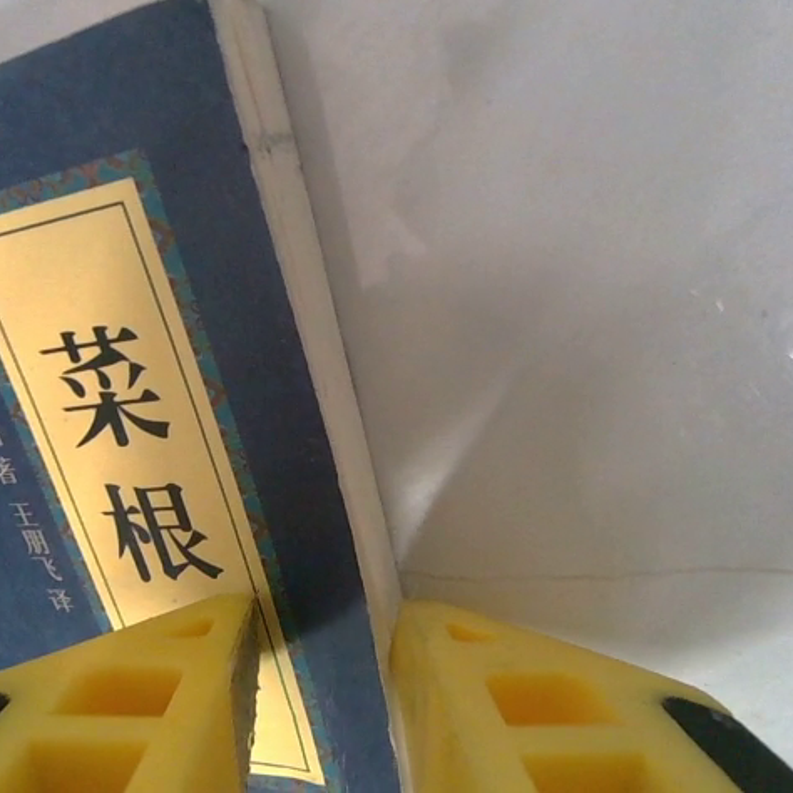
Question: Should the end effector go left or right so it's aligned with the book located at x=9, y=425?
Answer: The answer is left.

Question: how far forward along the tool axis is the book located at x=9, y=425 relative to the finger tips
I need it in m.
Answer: Approximately 0.009 meters.

